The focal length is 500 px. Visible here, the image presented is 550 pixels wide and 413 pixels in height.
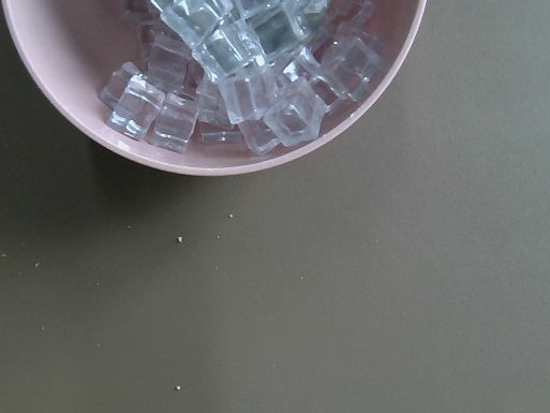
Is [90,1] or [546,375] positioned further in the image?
[546,375]

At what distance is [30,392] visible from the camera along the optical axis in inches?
13.03

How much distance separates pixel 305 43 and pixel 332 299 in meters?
0.16

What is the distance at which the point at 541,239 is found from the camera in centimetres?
32.6

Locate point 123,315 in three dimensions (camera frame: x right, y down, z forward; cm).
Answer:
(-10.2, 7.4, 33.0)

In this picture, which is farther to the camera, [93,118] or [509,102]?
[509,102]

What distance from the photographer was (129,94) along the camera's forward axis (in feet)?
0.82

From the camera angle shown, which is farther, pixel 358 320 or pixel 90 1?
pixel 358 320

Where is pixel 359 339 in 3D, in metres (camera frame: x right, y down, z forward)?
(0.056, 0.088, 0.328)

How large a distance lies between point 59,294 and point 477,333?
0.28 meters

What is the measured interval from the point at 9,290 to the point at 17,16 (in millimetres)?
186

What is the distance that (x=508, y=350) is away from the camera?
0.33 meters

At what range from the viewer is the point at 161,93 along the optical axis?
26.7 centimetres

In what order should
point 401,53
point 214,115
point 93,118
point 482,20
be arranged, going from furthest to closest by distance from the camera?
point 482,20 → point 214,115 → point 93,118 → point 401,53

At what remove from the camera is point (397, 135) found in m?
0.33

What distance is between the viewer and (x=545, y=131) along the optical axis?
325 mm

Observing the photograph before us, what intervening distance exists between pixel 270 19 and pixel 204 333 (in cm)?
20.1

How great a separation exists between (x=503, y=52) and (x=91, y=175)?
11.02 inches

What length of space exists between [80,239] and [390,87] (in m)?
0.23

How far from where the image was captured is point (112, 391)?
0.33 m

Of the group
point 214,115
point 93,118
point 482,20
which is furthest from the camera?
point 482,20

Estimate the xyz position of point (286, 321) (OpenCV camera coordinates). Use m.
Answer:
(0.008, 0.076, 0.329)

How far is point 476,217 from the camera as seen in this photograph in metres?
0.33
